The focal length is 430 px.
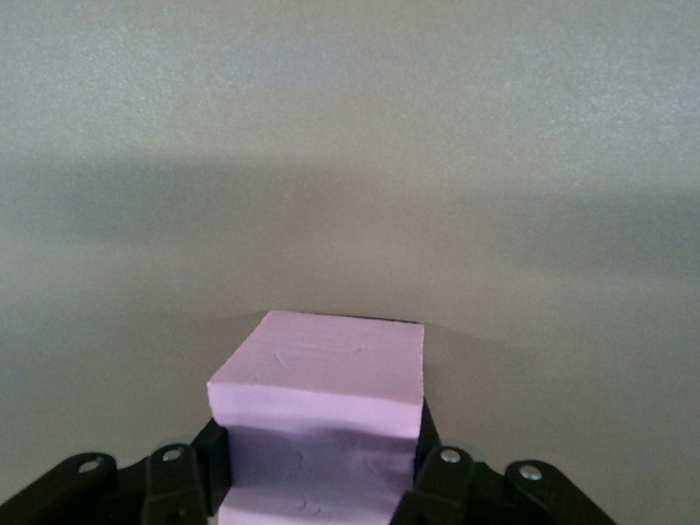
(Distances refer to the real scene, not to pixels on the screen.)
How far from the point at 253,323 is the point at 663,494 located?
0.19 metres

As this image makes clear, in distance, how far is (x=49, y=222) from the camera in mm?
172

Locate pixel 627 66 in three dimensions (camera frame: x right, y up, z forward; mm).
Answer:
(90, 66, 137)

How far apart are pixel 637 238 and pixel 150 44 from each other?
0.619 ft

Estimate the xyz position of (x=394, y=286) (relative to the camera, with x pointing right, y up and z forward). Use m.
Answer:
(0.016, -0.007, 0.166)

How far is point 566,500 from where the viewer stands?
9.5 centimetres

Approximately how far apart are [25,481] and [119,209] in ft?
0.51

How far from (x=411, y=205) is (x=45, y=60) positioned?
145 millimetres

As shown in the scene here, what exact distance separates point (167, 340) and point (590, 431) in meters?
0.18

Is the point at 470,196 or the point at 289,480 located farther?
the point at 470,196

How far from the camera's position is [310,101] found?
0.15 m

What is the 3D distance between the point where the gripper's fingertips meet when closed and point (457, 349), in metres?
0.06

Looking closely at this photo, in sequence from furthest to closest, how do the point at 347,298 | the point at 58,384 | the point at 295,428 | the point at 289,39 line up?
the point at 58,384, the point at 347,298, the point at 289,39, the point at 295,428

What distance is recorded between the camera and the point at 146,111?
0.513ft

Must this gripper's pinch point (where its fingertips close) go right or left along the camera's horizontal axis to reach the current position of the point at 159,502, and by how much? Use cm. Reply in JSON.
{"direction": "left", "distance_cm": 3.0}

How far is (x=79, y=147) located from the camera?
0.16 m

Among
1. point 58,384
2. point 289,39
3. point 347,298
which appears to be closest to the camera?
point 289,39

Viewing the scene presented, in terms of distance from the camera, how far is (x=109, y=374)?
0.621 ft

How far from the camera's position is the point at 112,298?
17.9cm

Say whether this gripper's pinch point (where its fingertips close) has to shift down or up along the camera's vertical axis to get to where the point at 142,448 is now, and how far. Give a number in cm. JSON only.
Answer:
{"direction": "down", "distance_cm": 2.4}

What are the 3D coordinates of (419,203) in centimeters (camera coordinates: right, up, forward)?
(2.4, 2.3, 15.7)

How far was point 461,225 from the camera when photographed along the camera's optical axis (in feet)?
0.52

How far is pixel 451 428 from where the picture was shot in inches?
7.10

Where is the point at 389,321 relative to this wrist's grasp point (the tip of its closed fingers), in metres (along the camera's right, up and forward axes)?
(0.025, 0.041, 0.003)

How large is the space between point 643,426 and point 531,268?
0.08m

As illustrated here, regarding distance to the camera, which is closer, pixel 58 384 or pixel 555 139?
pixel 555 139
